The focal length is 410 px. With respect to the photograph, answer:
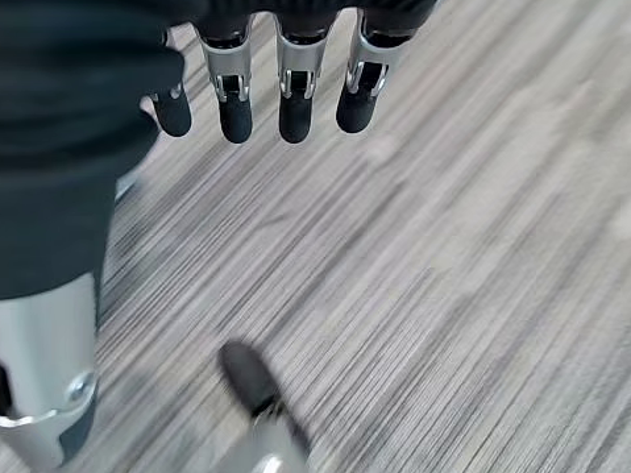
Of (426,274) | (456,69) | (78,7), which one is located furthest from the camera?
(456,69)

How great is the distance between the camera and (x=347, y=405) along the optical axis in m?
0.605

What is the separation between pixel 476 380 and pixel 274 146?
47.5 centimetres

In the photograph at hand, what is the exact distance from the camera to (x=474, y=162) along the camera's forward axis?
73.2 centimetres

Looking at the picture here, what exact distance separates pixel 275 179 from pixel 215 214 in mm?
117

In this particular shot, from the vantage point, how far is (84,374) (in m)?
0.075

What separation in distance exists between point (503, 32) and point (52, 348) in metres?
0.935

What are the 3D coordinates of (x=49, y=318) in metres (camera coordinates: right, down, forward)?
(-0.044, 0.014, 0.064)

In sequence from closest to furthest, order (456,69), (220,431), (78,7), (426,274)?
(78,7), (220,431), (426,274), (456,69)

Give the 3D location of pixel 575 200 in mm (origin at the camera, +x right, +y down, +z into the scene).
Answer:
(410, -57, 727)

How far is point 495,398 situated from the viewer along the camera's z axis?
0.627 metres

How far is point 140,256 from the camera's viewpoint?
63.7 centimetres

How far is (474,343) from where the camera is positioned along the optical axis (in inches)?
25.45

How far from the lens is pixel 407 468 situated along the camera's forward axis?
1.940ft

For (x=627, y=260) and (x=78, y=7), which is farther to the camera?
(x=627, y=260)

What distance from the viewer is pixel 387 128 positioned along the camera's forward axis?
0.740 m

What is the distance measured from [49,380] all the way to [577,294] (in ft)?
2.475

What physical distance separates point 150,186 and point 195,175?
0.255 ft

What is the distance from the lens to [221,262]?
645 millimetres

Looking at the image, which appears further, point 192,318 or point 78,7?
point 192,318

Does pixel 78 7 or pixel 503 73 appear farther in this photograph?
pixel 503 73

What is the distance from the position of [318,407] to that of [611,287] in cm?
47.7

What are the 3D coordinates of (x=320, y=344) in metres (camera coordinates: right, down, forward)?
(0.006, 0.160, 0.623)
